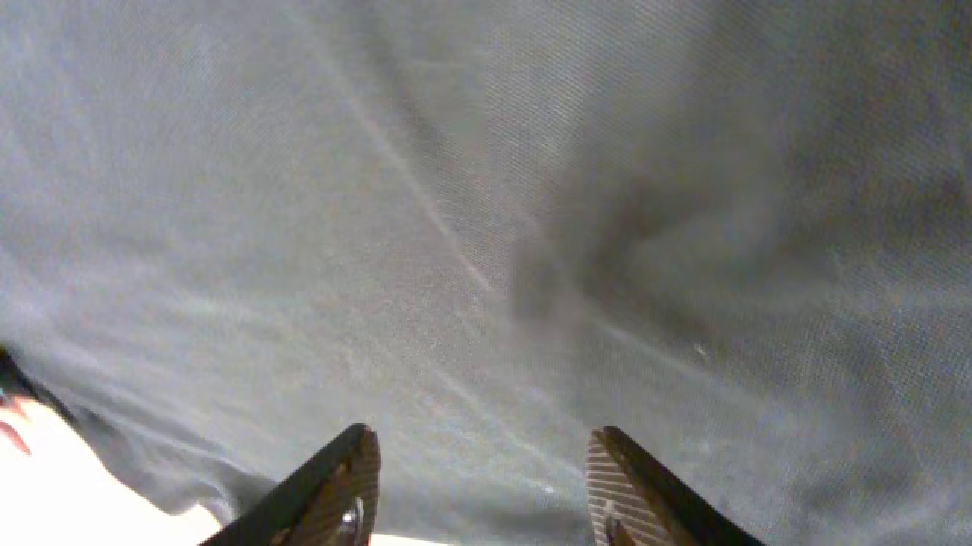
Input: What does the arm have to do, in the gripper's frame, to bring its fingertips to the grey garment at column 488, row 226?
Output: 0.2cm right; 2.7cm up; 5.2cm forward
